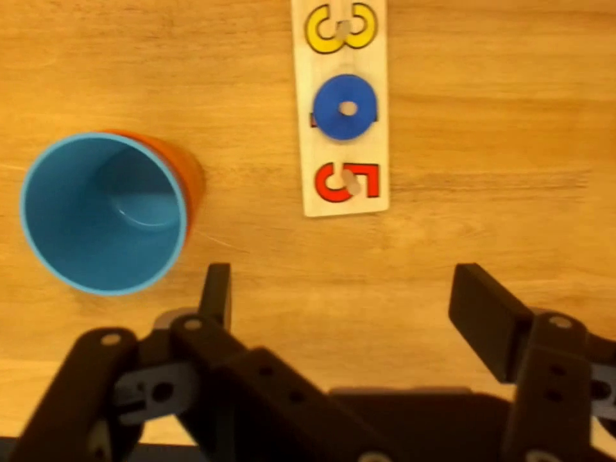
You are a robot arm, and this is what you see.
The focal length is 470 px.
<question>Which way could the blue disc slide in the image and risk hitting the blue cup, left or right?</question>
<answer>left</answer>
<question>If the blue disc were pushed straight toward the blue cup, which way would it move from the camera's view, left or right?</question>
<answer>left</answer>
